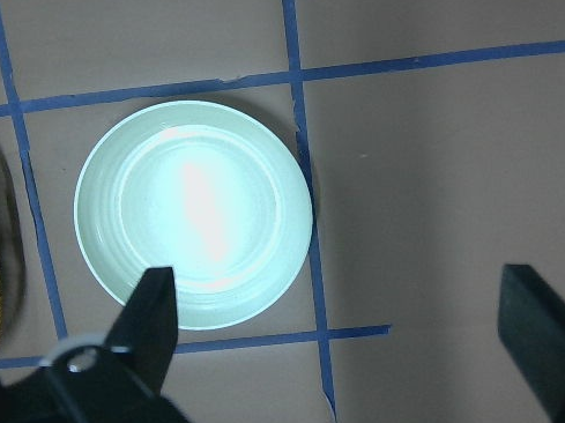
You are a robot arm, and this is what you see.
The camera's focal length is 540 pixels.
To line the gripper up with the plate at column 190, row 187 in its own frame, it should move 11.0 cm left and 5.7 cm down.
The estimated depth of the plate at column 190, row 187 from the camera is 46.1 cm.
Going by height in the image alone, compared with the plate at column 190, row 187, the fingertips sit lower.
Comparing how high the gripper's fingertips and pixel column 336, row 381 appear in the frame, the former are higher.
